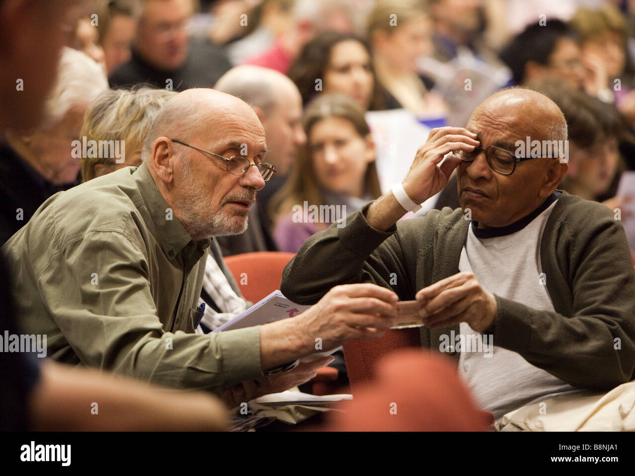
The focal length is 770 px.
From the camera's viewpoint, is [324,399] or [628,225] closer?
[324,399]

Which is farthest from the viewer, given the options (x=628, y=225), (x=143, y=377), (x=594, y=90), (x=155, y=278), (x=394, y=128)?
(x=594, y=90)

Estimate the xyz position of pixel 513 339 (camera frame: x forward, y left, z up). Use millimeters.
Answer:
(2046, -522, -271)

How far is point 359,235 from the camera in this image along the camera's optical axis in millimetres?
2340

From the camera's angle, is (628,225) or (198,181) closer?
(198,181)

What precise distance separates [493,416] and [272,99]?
2.58m

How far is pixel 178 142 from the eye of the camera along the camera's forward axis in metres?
2.28

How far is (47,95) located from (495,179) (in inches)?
65.4

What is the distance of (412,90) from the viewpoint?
6260 millimetres

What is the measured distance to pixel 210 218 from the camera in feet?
7.47

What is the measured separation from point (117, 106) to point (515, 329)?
1623mm

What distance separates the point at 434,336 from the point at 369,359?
0.71 feet

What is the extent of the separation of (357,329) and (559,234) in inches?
32.5

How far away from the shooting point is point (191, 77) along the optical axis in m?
5.42

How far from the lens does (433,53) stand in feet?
22.9

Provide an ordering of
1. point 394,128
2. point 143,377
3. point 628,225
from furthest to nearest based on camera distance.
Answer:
point 394,128 > point 628,225 > point 143,377

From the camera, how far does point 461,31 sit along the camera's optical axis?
783cm

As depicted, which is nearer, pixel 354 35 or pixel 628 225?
pixel 628 225

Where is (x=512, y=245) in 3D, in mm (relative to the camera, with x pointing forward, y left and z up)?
(2393, -607, -24)

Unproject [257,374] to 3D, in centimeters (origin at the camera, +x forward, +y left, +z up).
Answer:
(188, 15, -33)

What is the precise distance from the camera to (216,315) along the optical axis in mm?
2722

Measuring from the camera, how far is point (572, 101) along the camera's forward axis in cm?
389
